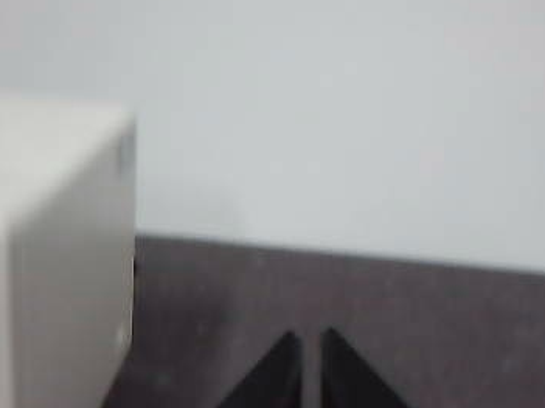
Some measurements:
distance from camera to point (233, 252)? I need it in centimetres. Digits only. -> 75.0
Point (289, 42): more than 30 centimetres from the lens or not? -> yep
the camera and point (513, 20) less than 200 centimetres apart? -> yep
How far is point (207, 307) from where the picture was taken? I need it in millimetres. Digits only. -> 631
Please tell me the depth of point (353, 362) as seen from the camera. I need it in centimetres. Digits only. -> 10.7
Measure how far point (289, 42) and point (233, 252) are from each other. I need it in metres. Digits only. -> 0.228
